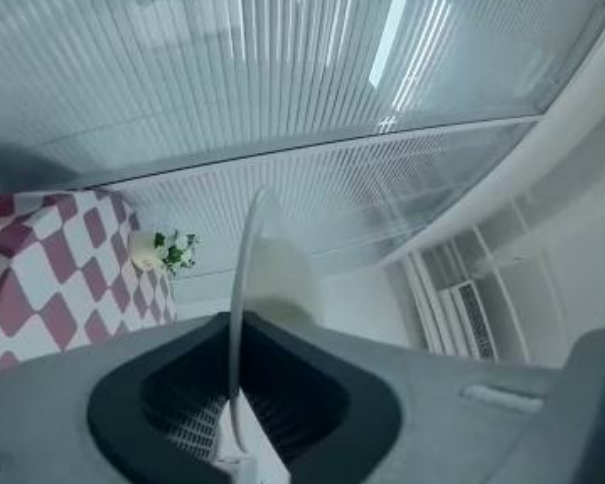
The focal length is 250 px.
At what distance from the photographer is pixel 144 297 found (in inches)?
25.23

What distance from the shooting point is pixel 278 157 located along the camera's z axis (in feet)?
2.063

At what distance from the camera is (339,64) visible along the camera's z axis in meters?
0.443

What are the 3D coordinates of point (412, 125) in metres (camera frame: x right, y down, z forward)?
(0.339, -0.330, 0.703)

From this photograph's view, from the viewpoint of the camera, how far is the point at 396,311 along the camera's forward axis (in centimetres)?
307.1

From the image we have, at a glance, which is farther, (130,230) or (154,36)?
(130,230)

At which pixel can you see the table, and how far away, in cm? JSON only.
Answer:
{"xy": [16, 285], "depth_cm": 20.8}

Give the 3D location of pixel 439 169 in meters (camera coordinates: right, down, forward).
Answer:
(0.611, -0.296, 1.068)

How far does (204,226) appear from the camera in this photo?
93.3 cm

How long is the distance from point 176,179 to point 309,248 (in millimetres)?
1059

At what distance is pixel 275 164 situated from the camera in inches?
27.29

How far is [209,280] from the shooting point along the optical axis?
1717mm

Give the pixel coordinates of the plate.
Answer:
(250, 304)

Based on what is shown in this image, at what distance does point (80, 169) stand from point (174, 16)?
1.511ft

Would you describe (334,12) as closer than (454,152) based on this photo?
Yes

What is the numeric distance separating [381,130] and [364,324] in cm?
259.7

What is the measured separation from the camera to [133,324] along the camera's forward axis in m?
0.549

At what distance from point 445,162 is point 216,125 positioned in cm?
96.6

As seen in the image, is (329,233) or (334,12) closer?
(334,12)
